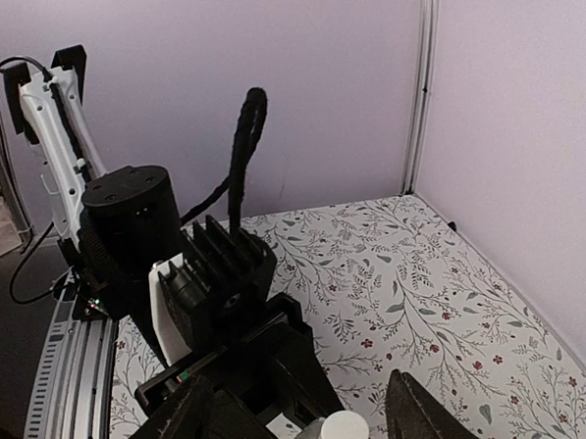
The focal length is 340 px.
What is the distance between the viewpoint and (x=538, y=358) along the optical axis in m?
0.405

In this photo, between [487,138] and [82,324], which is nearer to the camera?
[82,324]

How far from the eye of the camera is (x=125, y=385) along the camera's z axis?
0.390 metres

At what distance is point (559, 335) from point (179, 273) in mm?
655

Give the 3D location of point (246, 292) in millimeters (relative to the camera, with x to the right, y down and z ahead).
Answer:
(-15, 24, 109)

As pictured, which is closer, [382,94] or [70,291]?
[70,291]

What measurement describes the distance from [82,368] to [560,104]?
865 mm

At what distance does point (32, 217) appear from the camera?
2.157 feet

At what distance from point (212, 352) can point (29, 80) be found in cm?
32.4

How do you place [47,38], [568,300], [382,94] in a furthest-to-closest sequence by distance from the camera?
[382,94] > [47,38] > [568,300]

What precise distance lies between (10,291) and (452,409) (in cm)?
82.8

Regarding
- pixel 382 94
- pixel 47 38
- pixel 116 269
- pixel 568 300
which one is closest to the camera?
pixel 116 269

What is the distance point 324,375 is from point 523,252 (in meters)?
0.582

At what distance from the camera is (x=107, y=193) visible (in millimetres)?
174

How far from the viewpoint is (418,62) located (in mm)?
724

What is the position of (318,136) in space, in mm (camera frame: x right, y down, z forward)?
(60, -195, 771)

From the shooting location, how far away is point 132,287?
18.2 cm

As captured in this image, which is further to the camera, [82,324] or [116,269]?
[82,324]

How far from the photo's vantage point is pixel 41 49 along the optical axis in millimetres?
494

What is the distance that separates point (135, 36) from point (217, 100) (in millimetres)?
225

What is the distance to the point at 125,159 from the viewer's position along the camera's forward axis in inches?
26.58

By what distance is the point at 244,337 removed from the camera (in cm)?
16.3

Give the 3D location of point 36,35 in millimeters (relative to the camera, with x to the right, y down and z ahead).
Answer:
(-528, -381, 475)
